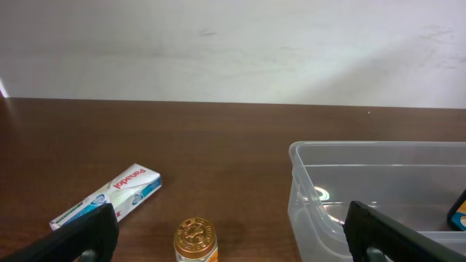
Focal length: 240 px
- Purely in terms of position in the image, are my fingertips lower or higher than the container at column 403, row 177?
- Lower
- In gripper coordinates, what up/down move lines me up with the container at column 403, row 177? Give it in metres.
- Down by 0.121 metres
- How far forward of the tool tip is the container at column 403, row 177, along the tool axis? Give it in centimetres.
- 18.5 centimetres
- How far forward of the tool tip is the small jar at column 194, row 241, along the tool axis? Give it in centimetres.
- 8.1 centimetres
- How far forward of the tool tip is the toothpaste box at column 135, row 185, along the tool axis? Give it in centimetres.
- 17.7 centimetres
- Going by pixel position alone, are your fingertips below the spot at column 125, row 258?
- No
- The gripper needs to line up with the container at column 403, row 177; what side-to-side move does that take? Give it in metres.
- Right by 0.227 metres
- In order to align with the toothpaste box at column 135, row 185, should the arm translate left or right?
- Left
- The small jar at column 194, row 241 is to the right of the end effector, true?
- No
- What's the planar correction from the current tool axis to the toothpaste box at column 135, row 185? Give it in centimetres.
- Left by 13.1 centimetres and down by 12.8 centimetres
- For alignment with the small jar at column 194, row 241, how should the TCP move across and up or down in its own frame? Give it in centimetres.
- Left by 3.6 centimetres and down by 11.6 centimetres
